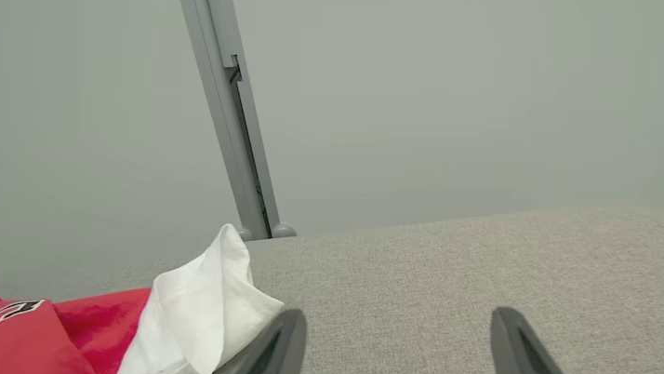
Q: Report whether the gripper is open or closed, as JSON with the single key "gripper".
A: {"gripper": "open"}
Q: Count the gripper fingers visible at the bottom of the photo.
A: Two
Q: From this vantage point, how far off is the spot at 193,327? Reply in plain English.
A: Around 0.247 m.
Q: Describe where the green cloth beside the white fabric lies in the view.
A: The cloth is red, not green; it's at the lower left.
